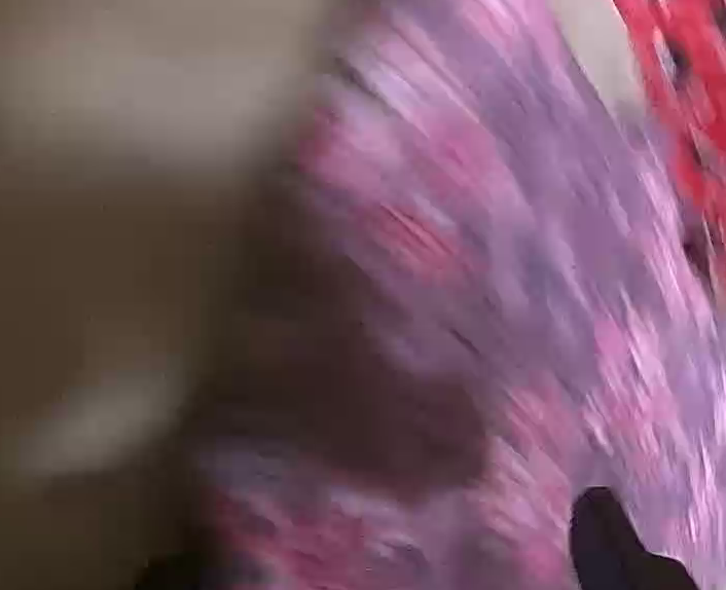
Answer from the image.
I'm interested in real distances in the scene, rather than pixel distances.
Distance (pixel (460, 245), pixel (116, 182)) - 76 millimeters
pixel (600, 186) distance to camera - 196 millimeters
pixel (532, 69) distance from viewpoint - 166 millimeters
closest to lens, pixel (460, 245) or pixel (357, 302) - Pixel (357, 302)
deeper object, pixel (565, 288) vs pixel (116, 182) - Pixel (565, 288)
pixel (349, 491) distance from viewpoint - 113 millimeters
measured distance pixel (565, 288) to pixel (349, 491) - 93 millimeters
